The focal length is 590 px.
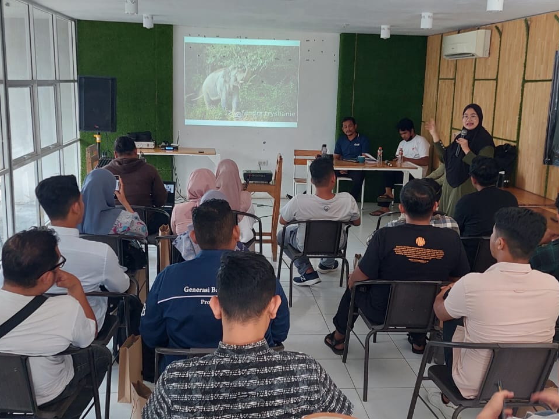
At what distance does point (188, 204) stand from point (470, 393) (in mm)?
2323

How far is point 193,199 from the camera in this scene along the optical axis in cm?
422

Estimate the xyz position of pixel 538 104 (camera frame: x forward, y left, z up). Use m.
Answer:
(5.51, -2.47, 1.00)

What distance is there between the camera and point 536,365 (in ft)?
7.54

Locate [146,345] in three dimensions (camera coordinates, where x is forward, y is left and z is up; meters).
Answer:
(2.64, 0.59, -0.61)

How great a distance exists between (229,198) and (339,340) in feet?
4.49

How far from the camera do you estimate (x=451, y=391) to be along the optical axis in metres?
2.42

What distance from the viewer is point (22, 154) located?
6.27 metres

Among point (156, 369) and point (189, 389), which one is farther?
point (156, 369)

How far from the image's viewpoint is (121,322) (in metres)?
3.22

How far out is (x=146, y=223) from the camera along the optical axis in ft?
14.9

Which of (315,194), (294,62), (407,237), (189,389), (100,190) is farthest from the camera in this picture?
(294,62)

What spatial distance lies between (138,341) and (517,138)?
488 cm

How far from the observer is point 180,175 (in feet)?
28.8

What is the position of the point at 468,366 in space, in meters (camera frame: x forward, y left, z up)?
(2.38, -0.77, -0.65)

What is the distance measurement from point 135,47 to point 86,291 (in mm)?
6121

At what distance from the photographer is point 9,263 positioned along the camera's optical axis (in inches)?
81.3

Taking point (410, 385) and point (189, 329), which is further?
point (410, 385)

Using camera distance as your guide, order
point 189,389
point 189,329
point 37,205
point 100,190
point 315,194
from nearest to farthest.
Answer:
point 189,389
point 189,329
point 100,190
point 315,194
point 37,205

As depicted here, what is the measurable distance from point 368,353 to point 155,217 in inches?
84.2

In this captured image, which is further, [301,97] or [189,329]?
[301,97]

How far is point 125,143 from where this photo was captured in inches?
188

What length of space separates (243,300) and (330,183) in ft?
9.61
